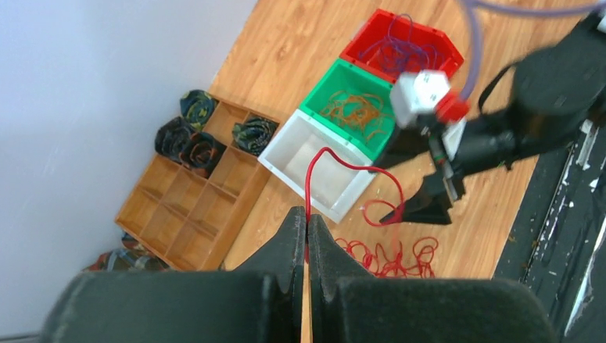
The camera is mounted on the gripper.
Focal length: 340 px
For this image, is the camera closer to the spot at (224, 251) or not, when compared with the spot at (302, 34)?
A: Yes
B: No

A

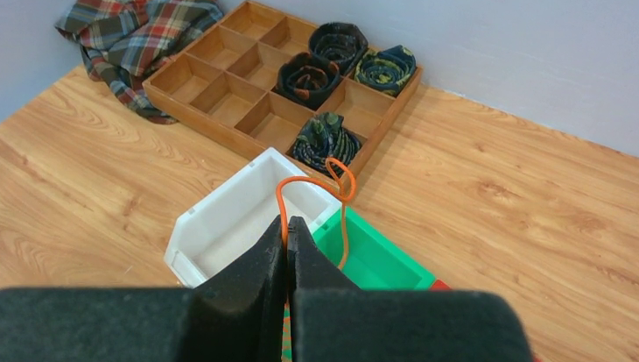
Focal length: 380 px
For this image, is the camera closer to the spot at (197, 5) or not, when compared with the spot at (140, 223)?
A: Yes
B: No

B

